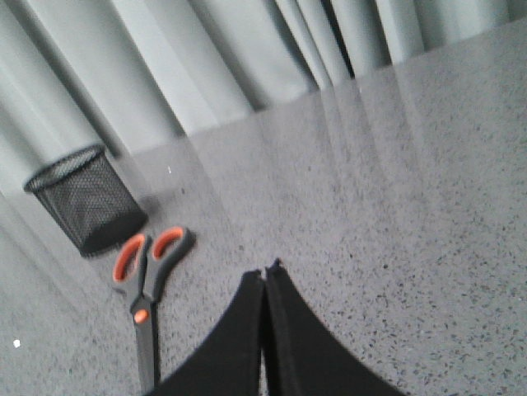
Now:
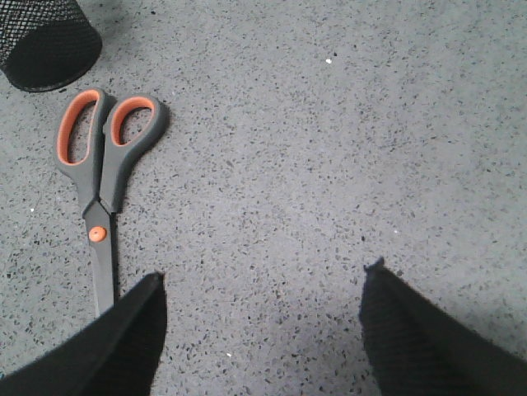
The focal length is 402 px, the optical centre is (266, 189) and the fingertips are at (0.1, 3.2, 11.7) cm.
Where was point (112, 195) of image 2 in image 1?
[152, 289]
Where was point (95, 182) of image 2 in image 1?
[140, 284]
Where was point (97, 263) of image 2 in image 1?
[141, 337]
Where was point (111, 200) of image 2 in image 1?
[152, 293]
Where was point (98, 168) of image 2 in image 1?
[142, 277]
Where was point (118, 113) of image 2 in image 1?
[157, 242]
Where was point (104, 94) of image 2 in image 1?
[147, 235]
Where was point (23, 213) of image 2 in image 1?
[85, 326]
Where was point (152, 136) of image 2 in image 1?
[182, 247]
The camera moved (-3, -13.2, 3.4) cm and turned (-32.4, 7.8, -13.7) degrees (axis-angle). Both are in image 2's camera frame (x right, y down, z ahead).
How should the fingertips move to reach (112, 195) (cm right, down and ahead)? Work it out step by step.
Match in image 1: (152, 289)
Lens distortion: small
With the camera's turn undone = (152, 289) rotated by (32.4, -7.8, 13.7) degrees = (89, 15)
Parallax in y = 15 − 195 = -180 px
Pixels from centre = 15 − 189 = -174 px
Depth = (focal length × move down − pixels from centre × move ahead) / parallax = (402 × (-13.2) − (-174) × 3.4) / (-180) = (-5306.4 − (-591.6)) / (-180) = -4714.8 / (-180) = 26.2 cm
Right of the camera = (x − centre x) × depth / focal length = (112 − 266) × 26.2 / 402 = -10.0 cm
Down from the camera = (y − centre y) × depth / focal length = (195 − 189) × 26.2 / 402 = 0.4 cm
Offset = (right, down, depth) − fingertips = (-10.0, 0.4, 26.2) − (0.1, 3.2, 11.7) = (-10.1, -2.8, 14.5) cm
Would the fingertips close on that exact spot? no
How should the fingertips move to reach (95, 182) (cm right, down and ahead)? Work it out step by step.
Match in image 1: (140, 284)
Lens distortion: small
With the camera's turn undone = (140, 284) rotated by (32.4, -7.8, 13.7) degrees = (75, 5)
Parallax in y = 5 − 182 = -177 px
Pixels from centre = 5 − 189 = -184 px
Depth = (focal length × move down − pixels from centre × move ahead) / parallax = (402 × (-13.2) − (-184) × 3.4) / (-177) = (-5306.4 − (-625.6)) / (-177) = -4680.8 / (-177) = 26.4 cm
Right of the camera = (x − centre x) × depth / focal length = (95 − 266) × 26.4 / 402 = -11.2 cm
Down from the camera = (y − centre y) × depth / focal length = (182 − 189) × 26.4 / 402 = -0.5 cm
Offset = (right, down, depth) − fingertips = (-11.2, -0.5, 26.4) − (0.1, 3.2, 11.7) = (-11.3, -3.7, 14.7) cm
Would the fingertips close on that exact spot? no
